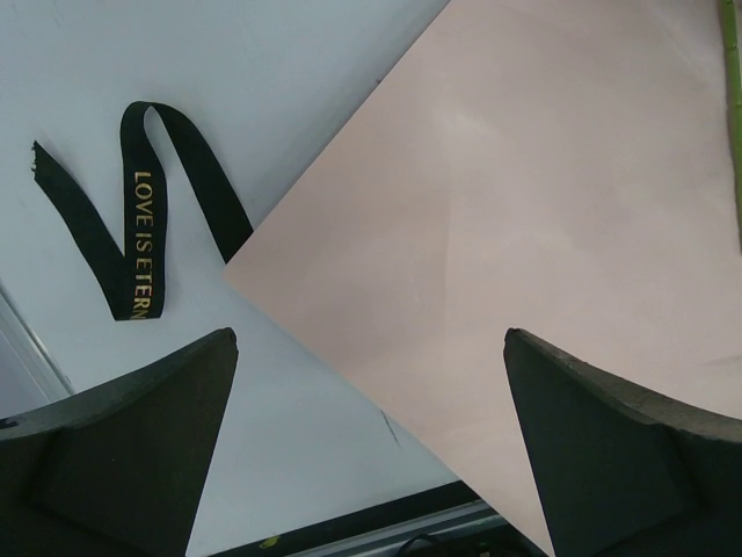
Is the gripper going to be short of the black ribbon seen at <139, 221> even after moving 20 cm in the direction it points?
Nope
Does the black ribbon seen at <139, 221> appear on the left or right relative to the tool tip? Tell me briefly.
Left.
